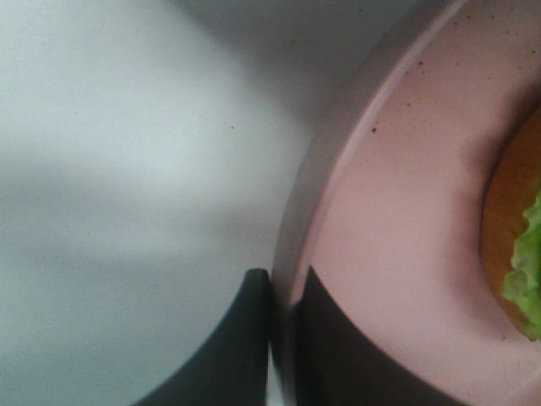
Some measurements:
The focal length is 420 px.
| the point at (297, 330) depth (from camera) | 0.092 m |
| estimated 3D distance, the point at (64, 271) to the point at (59, 197) | 0.028 m |
| the point at (413, 223) depth | 0.140 m |
| depth at the point at (64, 271) | 0.153 m |
| the point at (281, 301) depth value | 0.096 m |
| Distance (the point at (101, 91), the point at (281, 301)) | 0.096 m |
| distance camera to the point at (59, 197) | 0.146 m |
| the point at (101, 91) camera range | 0.144 m |
